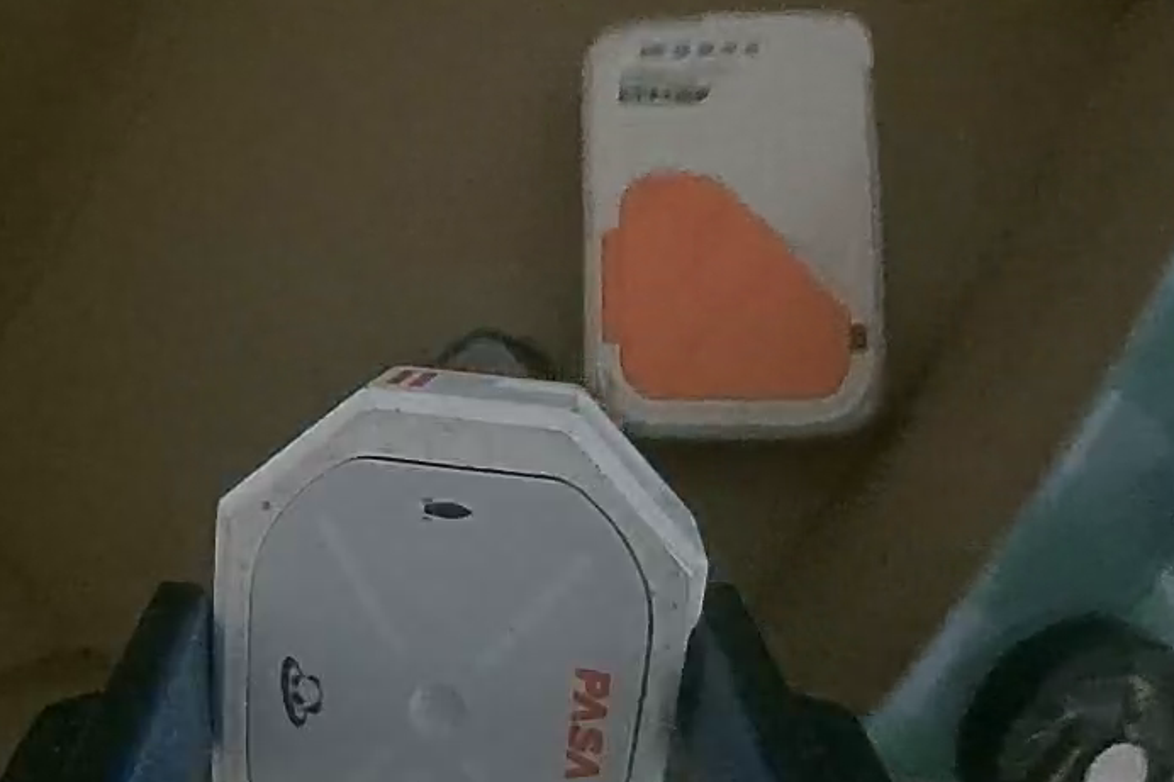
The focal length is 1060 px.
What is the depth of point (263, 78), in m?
0.26
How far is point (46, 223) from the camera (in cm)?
27.0
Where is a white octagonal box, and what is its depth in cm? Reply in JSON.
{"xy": [455, 669], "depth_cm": 10.7}
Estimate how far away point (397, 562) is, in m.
0.11
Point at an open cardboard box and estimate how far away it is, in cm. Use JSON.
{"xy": [82, 202], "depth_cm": 26.8}
